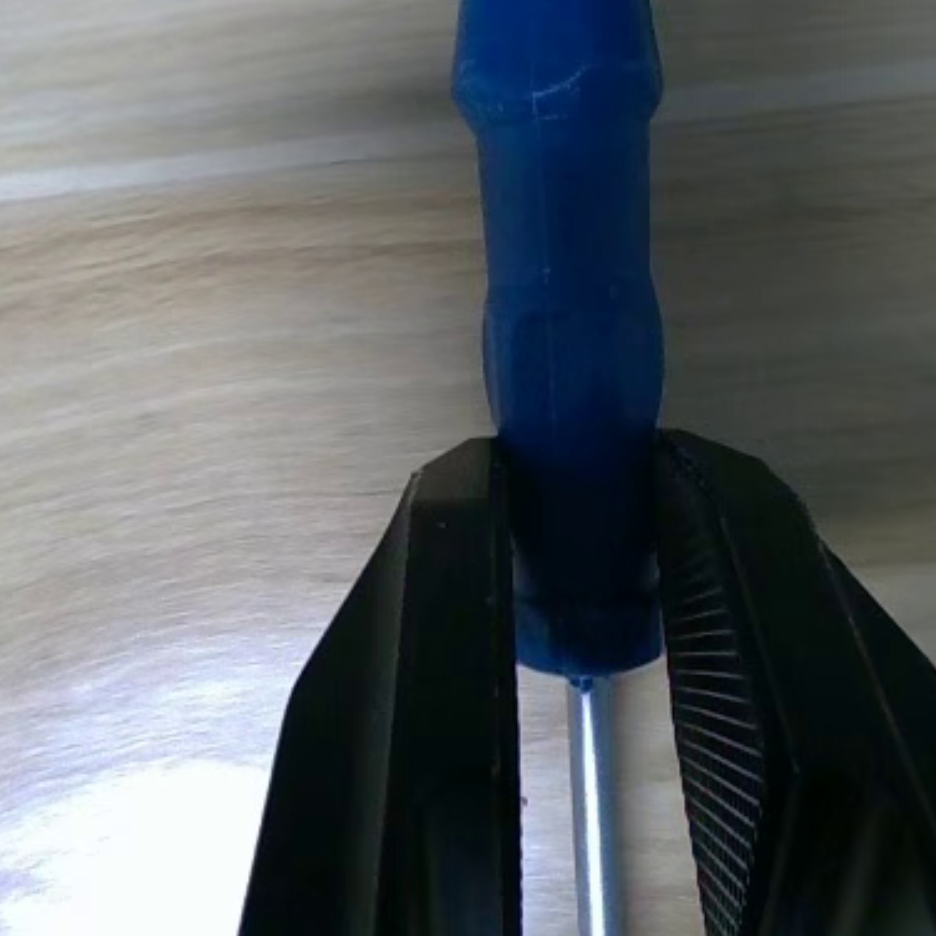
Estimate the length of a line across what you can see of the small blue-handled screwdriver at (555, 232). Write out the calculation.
True span ≈ 1.6 cm
Opposite edges: (484, 232), (648, 232)
Apparent span = 648 - 484 = 164 px
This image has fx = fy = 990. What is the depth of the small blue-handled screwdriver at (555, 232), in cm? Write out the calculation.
Depth = focal length * true span / apparent span = 990 * 1.6 / 164 = 9.7 cm
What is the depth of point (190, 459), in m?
0.123
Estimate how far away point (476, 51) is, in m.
0.092
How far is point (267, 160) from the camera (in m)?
0.122
